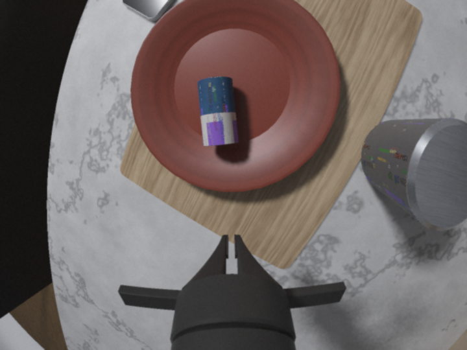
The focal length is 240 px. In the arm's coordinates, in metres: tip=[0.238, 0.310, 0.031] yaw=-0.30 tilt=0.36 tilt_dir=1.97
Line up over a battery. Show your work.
Battery: pixel (217, 111)
Where the gripper would land: (251, 198)
Error right in the image ≈ -0.023 m
Error up in the image ≈ 0.088 m
Image right, in the arm's axes = (cos(yaw), sin(yaw)) = (cos(-0.30), sin(-0.30)) = (0.955, -0.296)
Image up, in the arm's axes = (-sin(yaw), cos(yaw)) = (0.296, 0.955)
Move = error right × image right + error up × image up = -0.023 × (0.955, -0.296) + 0.088 × (0.296, 0.955) = (0.004, 0.091) m
New position = tip + move = (0.238, 0.310) + (0.004, 0.091) = (0.242, 0.401) m
Distance to move = √(0.004² + 0.091²) = 0.091 m
Lined up before moving (within 0.02 m)? 0.091 ≥ 0.02, so no
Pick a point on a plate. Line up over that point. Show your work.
Plate: pixel (266, 85)
Where the gripper would land: (251, 198)
Error right in the image ≈ 0.017 m
Error up in the image ≈ 0.115 m
Image right, in the arm's axes = (cos(yaw), sin(yaw)) = (cos(-0.30), sin(-0.30)) = (0.955, -0.296)
Image up, in the arm's axes = (-sin(yaw), cos(yaw)) = (0.296, 0.955)
Move = error right × image right + error up × image up = 0.017 × (0.955, -0.296) + 0.115 × (0.296, 0.955) = (0.050, 0.105) m
New position = tip + move = (0.238, 0.310) + (0.050, 0.105) = (0.288, 0.415) m
Distance to move = √(0.050² + 0.105²) = 0.116 m
Lined up before moving (within 0.02 m)? 0.116 ≥ 0.02, so no
